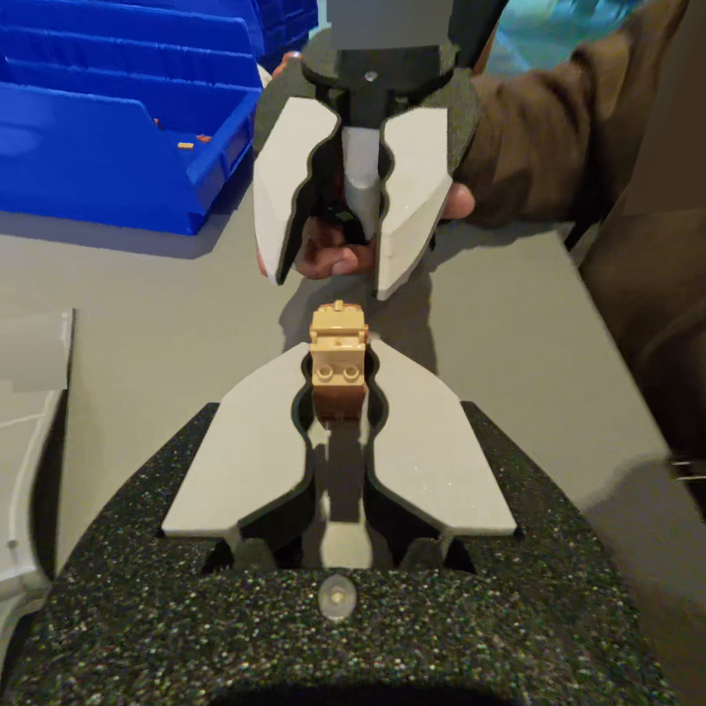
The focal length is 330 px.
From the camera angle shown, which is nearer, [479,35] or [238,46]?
[238,46]

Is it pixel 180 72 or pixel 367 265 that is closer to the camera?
pixel 367 265

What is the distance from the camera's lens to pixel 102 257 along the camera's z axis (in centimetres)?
27.3

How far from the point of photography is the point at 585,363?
247mm

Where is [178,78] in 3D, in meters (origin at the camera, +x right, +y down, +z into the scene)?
(-0.191, -0.294, 0.370)

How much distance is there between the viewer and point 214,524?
6.1 centimetres

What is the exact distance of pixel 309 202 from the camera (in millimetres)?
145

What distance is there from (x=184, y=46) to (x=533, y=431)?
1.576 ft

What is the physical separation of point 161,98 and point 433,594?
1.692 feet

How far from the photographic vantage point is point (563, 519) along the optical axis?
6.4cm

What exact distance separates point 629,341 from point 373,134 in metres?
0.230

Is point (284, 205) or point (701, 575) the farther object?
point (701, 575)

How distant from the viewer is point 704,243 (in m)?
0.208

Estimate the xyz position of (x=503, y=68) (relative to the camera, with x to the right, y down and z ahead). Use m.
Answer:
(1.428, -2.721, 3.446)

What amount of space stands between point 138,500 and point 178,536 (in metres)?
0.013

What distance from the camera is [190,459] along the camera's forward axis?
74 millimetres

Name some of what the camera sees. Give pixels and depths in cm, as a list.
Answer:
- grey table (137, 338): 22.7 cm
- small lego assembly (337, 361): 10.0 cm

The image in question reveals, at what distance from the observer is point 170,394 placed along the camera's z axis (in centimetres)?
20.4
